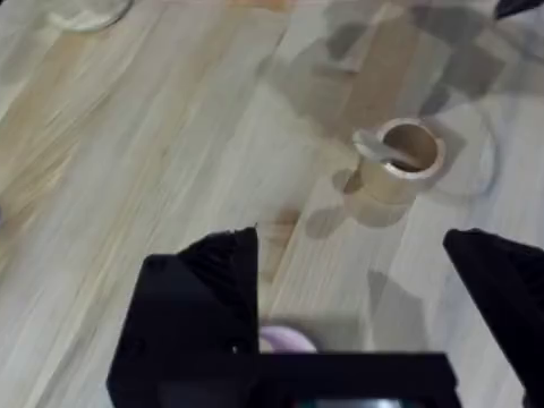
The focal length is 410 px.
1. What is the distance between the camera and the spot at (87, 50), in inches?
17.5 in from the camera.
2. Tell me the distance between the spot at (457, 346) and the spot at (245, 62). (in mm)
About 336 mm apart.
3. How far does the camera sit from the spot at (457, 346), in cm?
Somewhere near 34.7 cm.
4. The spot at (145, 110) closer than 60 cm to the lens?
yes
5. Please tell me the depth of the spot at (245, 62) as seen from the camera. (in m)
Close to 0.437 m.
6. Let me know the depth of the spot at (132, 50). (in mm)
The spot at (132, 50) sits about 444 mm away.
